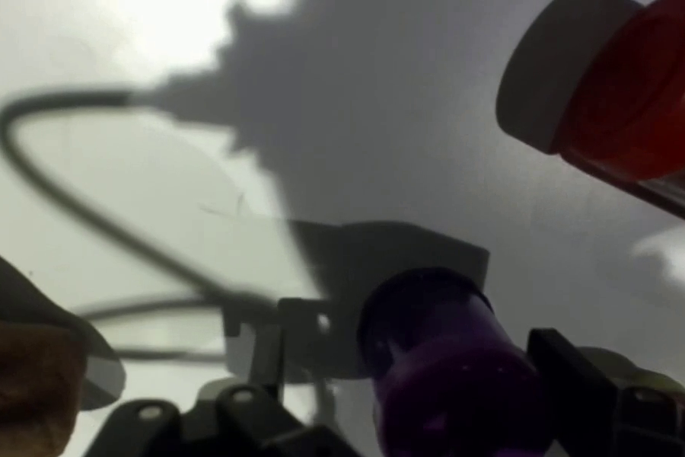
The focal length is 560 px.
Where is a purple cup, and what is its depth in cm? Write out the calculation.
Pixel: (462, 410)
Endpoints: (376, 393), (528, 360)
Span in the image = sqrt((528 - 376)^2 + (393 - 360)^2) = 156 px
Physical span: about 3.9 cm
Distance from the camera = focal length * physical span / span in the image = 560 * 3.9 / 156 = 14.0 cm
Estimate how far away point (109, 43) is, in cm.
15.6
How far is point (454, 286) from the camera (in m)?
0.175
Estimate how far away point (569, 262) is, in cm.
18.6
